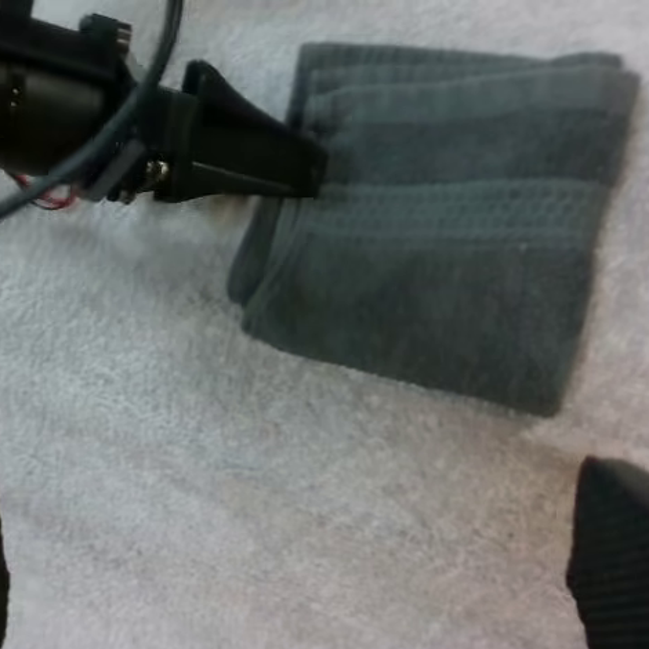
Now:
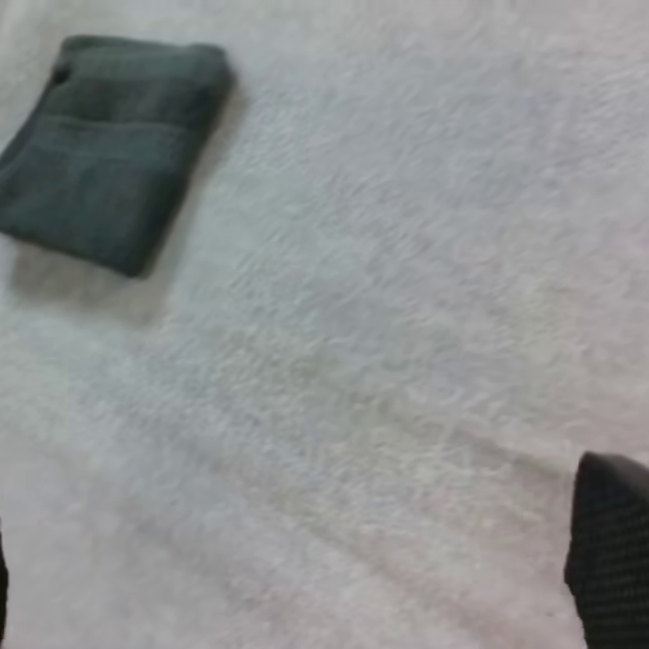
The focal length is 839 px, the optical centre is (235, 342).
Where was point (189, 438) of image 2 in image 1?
[38, 404]
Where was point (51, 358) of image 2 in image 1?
out of view
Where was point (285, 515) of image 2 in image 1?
[140, 471]
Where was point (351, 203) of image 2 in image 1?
hidden
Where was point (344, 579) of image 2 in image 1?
[202, 525]
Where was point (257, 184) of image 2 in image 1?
hidden
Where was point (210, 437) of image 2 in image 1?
[59, 401]
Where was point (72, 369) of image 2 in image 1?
out of view
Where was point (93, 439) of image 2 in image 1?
out of view
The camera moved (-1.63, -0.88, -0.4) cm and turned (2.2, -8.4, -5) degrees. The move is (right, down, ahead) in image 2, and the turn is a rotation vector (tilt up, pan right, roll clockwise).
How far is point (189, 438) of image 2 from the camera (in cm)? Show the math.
In image 1: (38, 404)
Lens distortion: small
Without the rotation = (38, 404) rotated by (-2.2, 8.4, 5) degrees = (158, 423)
Parallax in x = 158 - 189 = -31 px
Pixels from centre = 158 - 235 = -77 px
Depth = (focal length × move right - pixels from centre × move ahead) / parallax = (839 × (-1.63) - (-77) × (-0.4)) / (-31) = (-1367.57 - 30.8) / (-31) = -1398.37 / (-31) = 45.1 cm
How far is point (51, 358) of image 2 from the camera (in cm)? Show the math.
In image 1: out of view, so can't triangulate
Depth ≈ 52.5 cm
